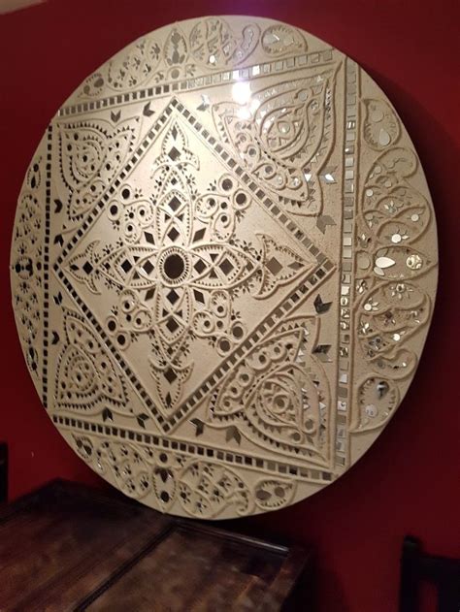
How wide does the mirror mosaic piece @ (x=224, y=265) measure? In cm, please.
~119.0 cm
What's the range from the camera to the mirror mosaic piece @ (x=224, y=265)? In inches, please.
~59.8 in
